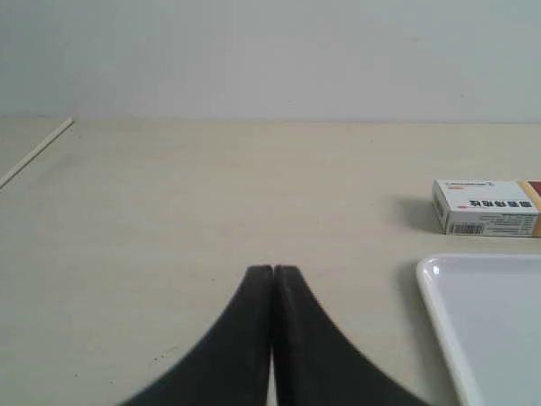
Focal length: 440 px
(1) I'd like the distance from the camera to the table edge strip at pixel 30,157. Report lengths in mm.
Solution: approx. 614 millimetres
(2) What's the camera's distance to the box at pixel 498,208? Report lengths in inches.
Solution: approx. 16.8 inches
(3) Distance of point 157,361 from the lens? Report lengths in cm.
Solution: approx. 33.2 centimetres
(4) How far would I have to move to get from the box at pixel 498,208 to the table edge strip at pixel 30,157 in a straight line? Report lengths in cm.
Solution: approx. 58.4 centimetres
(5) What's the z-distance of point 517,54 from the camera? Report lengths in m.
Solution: approx. 0.612 metres
